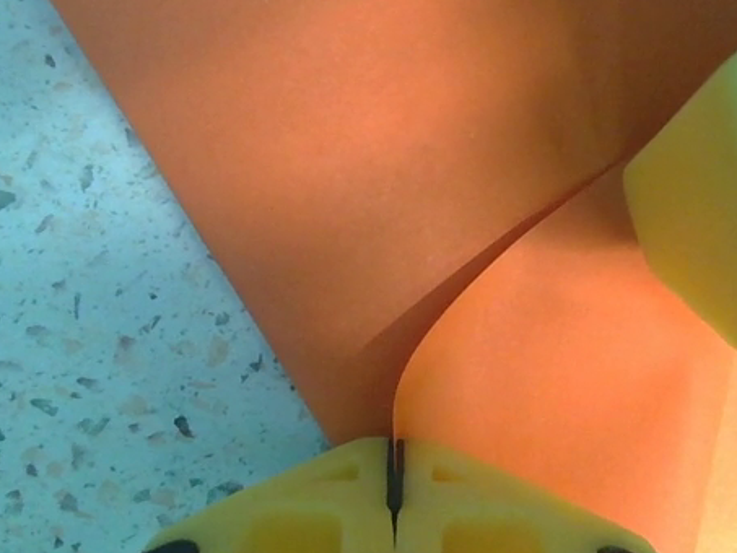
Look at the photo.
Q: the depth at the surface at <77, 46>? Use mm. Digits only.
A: 90
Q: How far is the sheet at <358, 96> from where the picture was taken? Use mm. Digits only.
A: 90
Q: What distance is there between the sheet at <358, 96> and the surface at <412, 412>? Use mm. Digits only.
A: 46
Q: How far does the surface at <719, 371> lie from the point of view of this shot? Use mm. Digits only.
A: 95
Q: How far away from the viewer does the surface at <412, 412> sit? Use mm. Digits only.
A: 93
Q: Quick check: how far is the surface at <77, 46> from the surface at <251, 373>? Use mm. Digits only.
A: 54
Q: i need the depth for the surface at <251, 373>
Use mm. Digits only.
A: 95
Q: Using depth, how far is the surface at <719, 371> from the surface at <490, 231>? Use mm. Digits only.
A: 41
